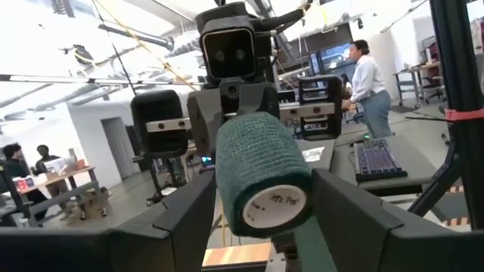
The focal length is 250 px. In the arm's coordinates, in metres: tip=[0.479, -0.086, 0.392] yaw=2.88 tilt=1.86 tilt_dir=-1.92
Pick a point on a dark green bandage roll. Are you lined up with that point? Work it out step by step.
Dark green bandage roll: at (262, 172)
Spot straight below the gripper: (269, 193)
Gap right in the image ≈ -0.001 m
Gap up in the image ≈ -0.003 m
Image right, in the arm's axes = (cos(yaw), sin(yaw)) = (cos(2.88), sin(2.88)) = (-0.966, 0.259)
Image up, in the arm's axes = (-sin(yaw), cos(yaw)) = (-0.259, -0.966)
Move = gap right · image right + gap up · image up = -0.001 · (-0.966, 0.259) + (-0.003) · (-0.259, -0.966) = (0.002, 0.003) m
Goal = tip + move = (0.479, -0.086) + (0.002, 0.003) = (0.481, -0.083) m
Length of the move = √(0.002² + 0.003²) = 0.004 m
Lined up (within 0.02 m)? 0.004 < 0.02, so yes
